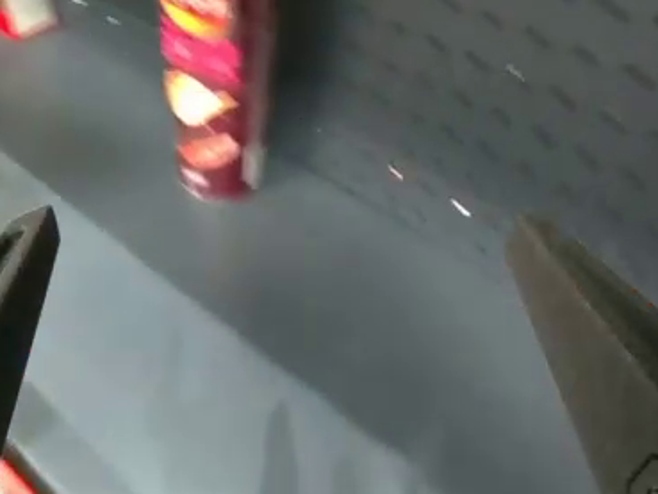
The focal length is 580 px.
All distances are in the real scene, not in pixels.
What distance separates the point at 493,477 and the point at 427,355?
8.0 cm

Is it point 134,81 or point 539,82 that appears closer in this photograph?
point 539,82

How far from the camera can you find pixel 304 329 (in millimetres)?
389

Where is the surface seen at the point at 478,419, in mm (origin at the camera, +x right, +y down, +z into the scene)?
(88, 104, 368)

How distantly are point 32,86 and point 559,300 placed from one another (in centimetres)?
51.2

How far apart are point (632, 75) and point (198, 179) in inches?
10.60

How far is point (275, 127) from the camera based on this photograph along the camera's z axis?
0.46 metres

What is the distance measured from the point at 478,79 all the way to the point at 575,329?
269mm

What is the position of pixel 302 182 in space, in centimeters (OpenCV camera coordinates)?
(-2.2, -5.1, 46.4)

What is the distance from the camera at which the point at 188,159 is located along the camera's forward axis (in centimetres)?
40.9

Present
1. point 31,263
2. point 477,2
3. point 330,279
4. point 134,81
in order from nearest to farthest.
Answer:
point 31,263
point 477,2
point 330,279
point 134,81

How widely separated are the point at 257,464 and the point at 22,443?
0.14 metres

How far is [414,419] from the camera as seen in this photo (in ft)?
1.19

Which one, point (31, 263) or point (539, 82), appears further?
point (539, 82)

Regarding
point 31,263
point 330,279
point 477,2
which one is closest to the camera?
point 31,263

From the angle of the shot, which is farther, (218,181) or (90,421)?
(218,181)

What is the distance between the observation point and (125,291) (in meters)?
0.39

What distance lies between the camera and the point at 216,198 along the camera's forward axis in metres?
0.43

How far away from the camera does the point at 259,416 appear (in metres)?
0.35

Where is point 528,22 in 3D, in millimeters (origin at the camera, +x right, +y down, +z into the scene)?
(100, -114, 311)

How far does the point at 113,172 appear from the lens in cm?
44.4

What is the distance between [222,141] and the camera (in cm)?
39.0

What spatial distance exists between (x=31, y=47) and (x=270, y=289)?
34.9cm
